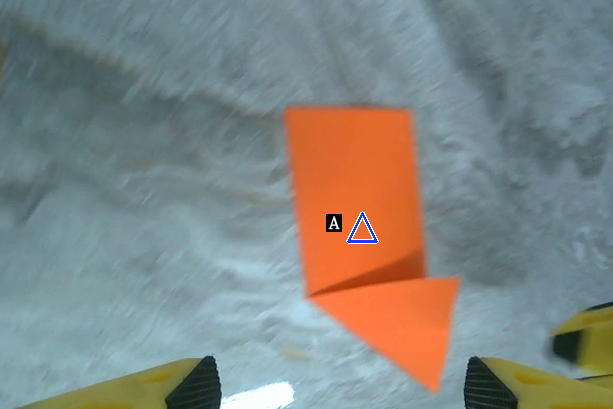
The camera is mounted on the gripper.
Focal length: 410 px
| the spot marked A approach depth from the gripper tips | 15 centimetres |
